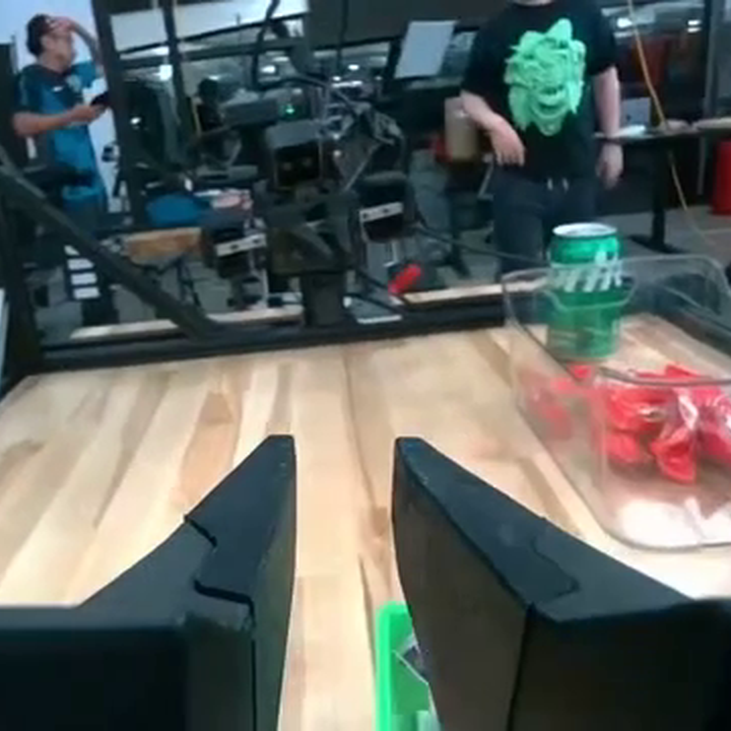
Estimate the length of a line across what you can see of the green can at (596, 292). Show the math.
Physical size ≈ 6.8 cm
Edge pixels: (548, 291), (626, 294)
Size in pixels = √((626 - 548)² + (294 - 291)²) = 78 px
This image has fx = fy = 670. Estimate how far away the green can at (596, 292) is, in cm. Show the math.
Depth = focal length · physical size / size in pixels = 670 · 6.8 / 78 = 58.4 cm
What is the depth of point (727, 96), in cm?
429.4
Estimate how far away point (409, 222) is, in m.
0.619
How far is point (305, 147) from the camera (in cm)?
56.9
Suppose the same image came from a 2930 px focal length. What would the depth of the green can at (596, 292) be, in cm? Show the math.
Depth = focal length · physical size / size in pixels = 2930 · 6.8 / 78 = 255.4 cm
